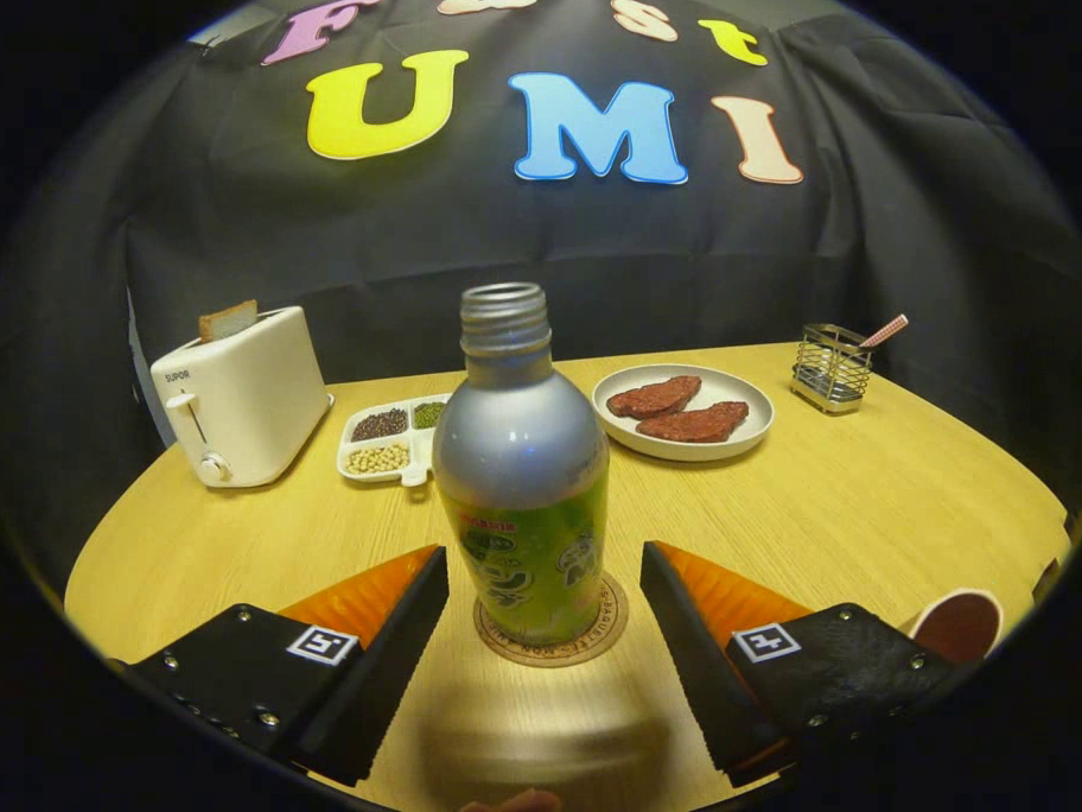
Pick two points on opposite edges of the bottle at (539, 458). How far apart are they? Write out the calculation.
Actual span ≈ 5.4 cm
Edges: (441, 491), (605, 437)
Span in pixels = √((605 − 441)² + (491 − 437)²) = 173 px
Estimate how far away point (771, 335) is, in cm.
77.7
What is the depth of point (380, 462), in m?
0.331
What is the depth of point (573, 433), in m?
0.112
